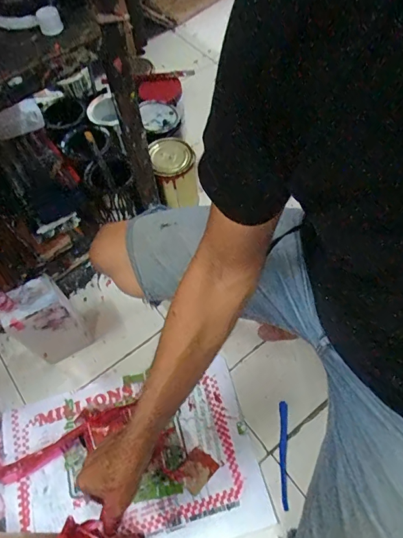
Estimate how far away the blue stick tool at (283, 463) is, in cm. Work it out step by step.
Opposite edges: (282, 400), (284, 511)
Physical span across the view ≈ 19.0 cm
Span in pixels = √((284 - 282)² + (511 - 400)²) = 111 px
Focal length ≈ 390 px
Distance = focal length × physical span / span in pixels = 390 × 19.0 / 111 = 66.8 cm
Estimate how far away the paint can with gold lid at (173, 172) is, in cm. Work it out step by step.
Opposite edges: (168, 137), (185, 207)
Physical span across the view ≈ 16.0 cm
Span in pixels = √((185 - 168)² + (207 - 137)²) = 72 px
Distance = focal length × physical span / span in pixels = 390 × 16.0 / 72 = 86.7 cm
